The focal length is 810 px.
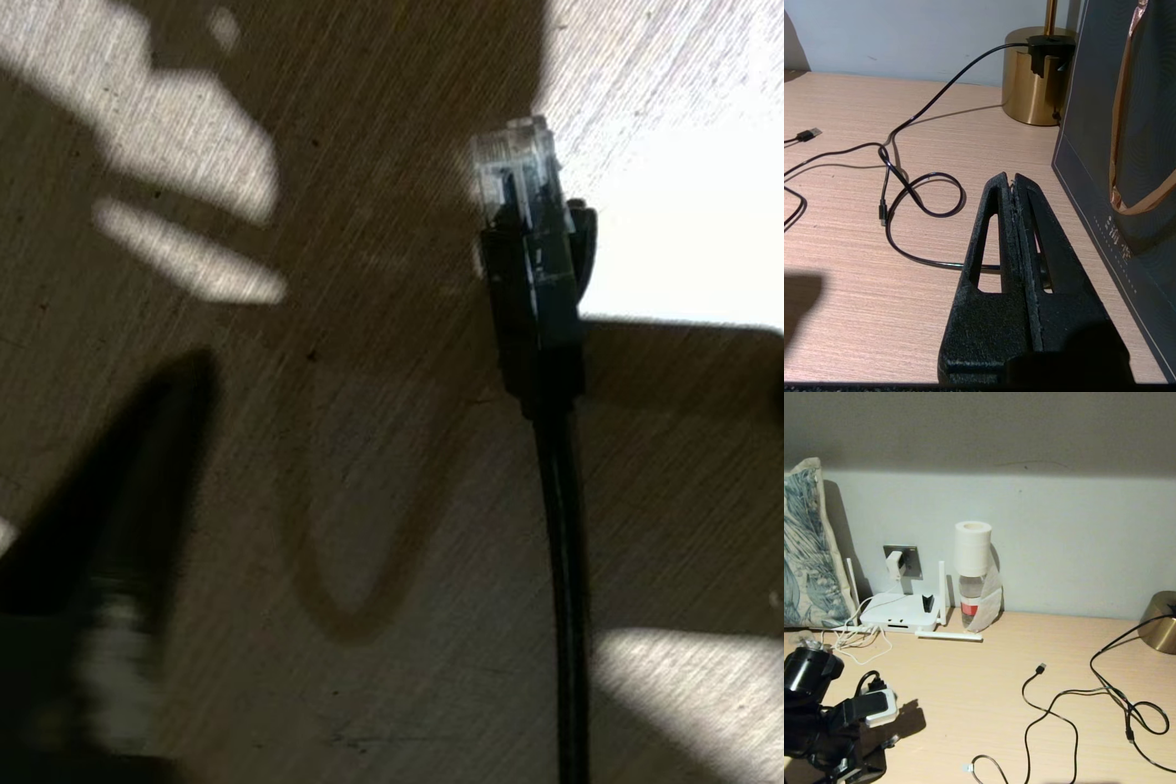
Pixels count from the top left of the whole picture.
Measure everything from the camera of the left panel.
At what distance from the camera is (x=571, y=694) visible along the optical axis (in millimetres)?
142

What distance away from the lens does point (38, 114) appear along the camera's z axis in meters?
0.134

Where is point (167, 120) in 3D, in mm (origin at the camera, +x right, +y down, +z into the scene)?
(-35, -43, 131)

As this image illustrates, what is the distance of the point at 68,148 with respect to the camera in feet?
0.443

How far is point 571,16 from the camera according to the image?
0.116 m

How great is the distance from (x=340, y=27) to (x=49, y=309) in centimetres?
6.9

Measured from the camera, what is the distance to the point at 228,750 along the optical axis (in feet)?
0.547

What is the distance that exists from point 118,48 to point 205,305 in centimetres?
4.2

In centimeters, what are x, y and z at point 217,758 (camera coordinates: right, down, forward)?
(-3.6, 7.6, 16.8)

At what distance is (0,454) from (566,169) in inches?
4.48

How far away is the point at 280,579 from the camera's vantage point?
15.3 cm

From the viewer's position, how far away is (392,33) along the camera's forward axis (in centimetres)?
12.1

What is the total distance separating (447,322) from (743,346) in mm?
46

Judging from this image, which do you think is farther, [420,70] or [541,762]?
[541,762]

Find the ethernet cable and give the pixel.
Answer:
[559,513]

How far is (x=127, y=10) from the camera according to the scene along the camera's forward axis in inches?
4.99

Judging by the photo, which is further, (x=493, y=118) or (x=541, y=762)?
(x=541, y=762)

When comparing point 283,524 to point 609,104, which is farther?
point 283,524
